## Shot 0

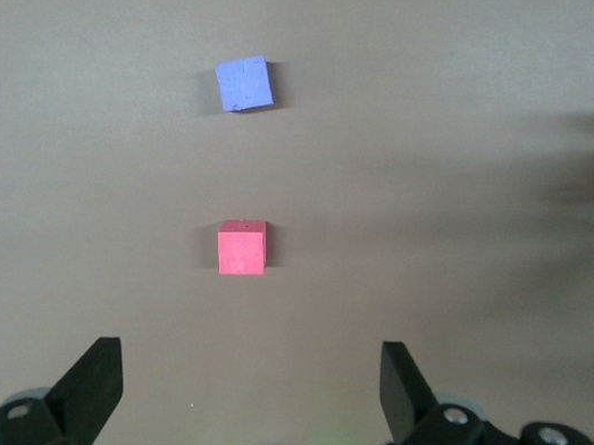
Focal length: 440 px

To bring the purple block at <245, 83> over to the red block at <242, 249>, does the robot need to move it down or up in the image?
Down.
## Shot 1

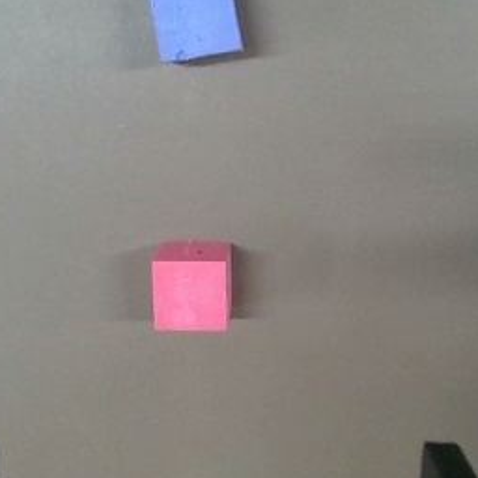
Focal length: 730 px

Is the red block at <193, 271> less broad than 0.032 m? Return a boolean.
False
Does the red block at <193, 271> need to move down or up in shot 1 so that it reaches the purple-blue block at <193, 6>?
Up.
